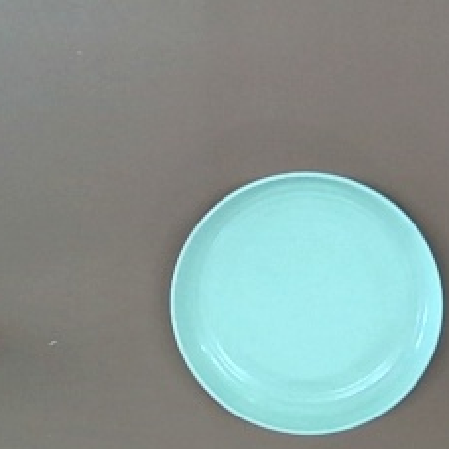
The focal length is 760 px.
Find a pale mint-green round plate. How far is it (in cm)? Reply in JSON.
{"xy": [308, 280], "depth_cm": 57.1}
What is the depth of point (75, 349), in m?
0.59
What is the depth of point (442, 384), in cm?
58.5
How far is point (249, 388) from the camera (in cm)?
58.2
